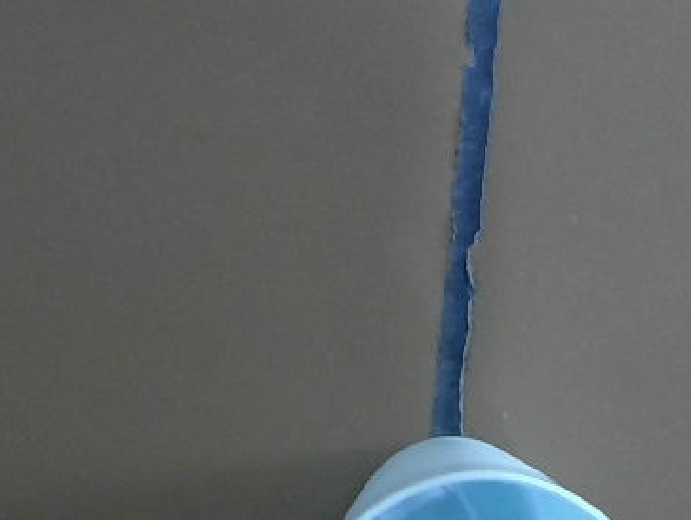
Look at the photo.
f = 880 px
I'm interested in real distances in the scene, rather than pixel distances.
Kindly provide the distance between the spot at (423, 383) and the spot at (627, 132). Measured point to point, the spot at (423, 383) and the spot at (627, 132) are 9.7 centimetres apart.
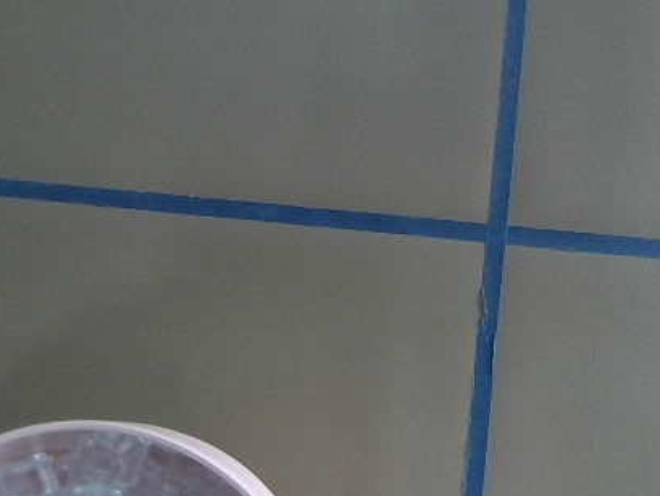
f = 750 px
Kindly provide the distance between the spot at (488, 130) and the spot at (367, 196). Measured point to point, the spot at (488, 130) and the spot at (367, 196) are 7.3 centimetres apart.
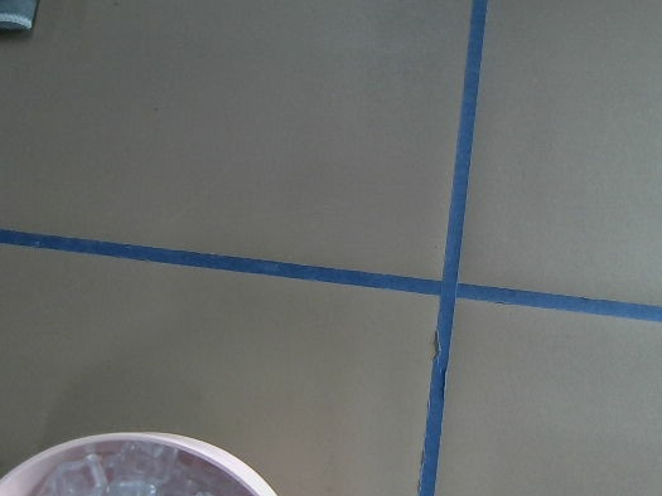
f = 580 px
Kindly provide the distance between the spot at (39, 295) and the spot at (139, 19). Measured point to point, the spot at (39, 295) and the spot at (139, 19) are 21.2 centimetres apart.
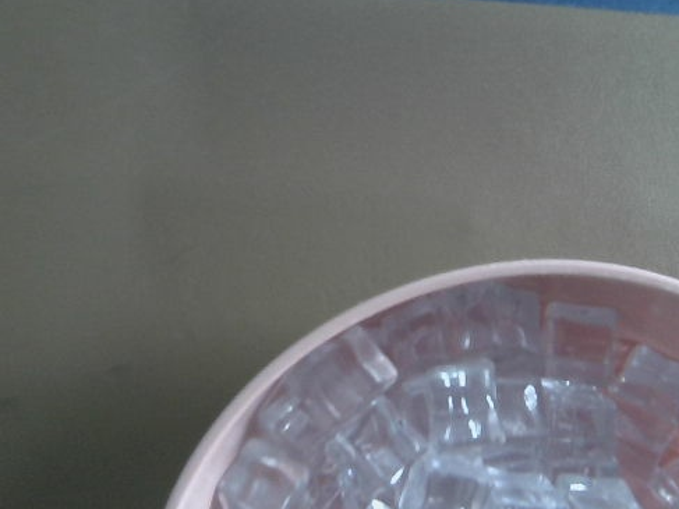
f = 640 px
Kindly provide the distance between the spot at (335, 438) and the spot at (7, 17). Measured point to point, the spot at (335, 438) and the spot at (7, 17) are 19.5 centimetres apart.
